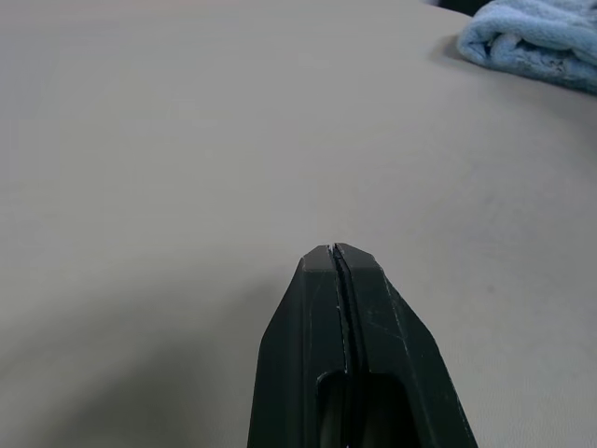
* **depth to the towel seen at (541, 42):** 354 millimeters
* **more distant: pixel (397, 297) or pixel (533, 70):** pixel (533, 70)
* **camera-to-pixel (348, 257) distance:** 83 millimeters
